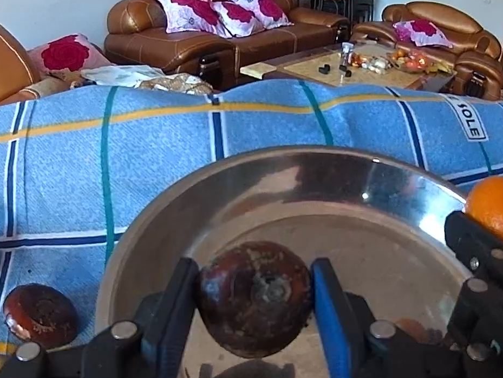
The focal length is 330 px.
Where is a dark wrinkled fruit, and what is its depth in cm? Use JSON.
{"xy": [255, 293], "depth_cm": 10.2}
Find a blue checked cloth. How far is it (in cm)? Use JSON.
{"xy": [53, 176], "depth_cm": 20.0}
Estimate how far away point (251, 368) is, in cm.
13.9
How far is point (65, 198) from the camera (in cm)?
20.0
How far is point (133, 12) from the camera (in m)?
2.017
